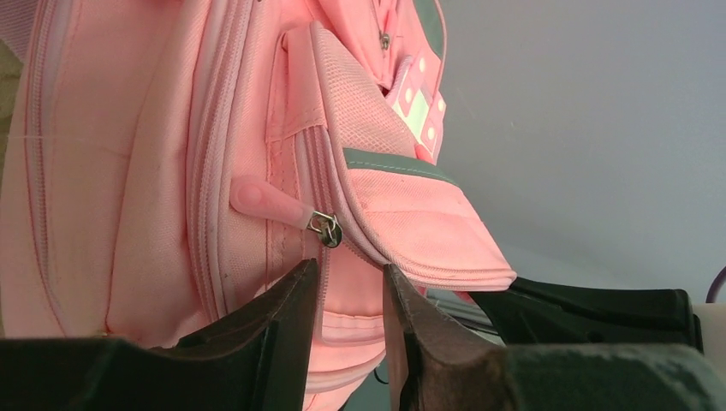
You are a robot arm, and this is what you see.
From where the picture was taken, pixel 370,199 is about 15.3 cm away.
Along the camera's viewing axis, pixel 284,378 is 9.2 cm out.
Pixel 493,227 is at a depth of 72.0 cm.
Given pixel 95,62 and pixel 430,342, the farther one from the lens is pixel 95,62.
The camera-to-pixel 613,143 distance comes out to 54.6 cm.
